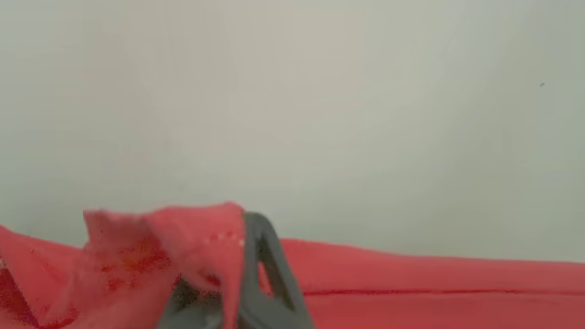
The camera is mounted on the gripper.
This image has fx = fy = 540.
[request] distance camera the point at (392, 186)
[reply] 61.9 centimetres
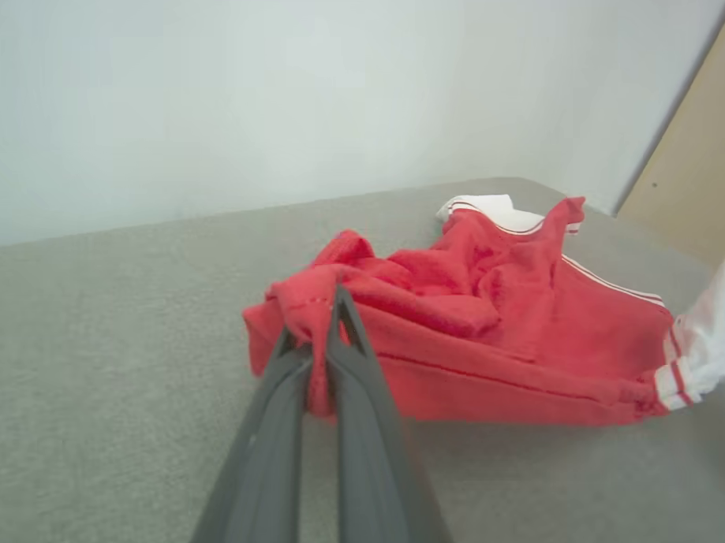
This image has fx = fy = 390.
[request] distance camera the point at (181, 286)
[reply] 28.1 centimetres
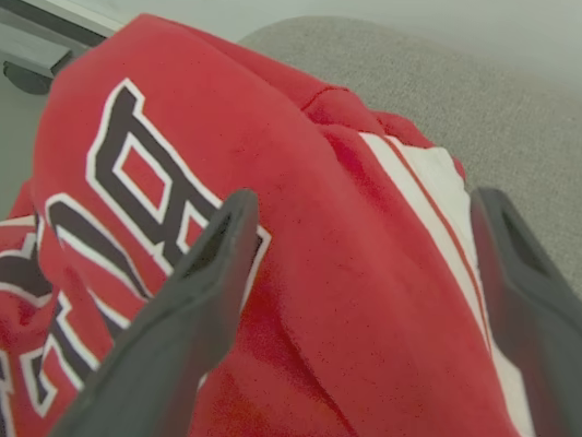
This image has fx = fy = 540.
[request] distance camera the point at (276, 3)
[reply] 51.9 centimetres
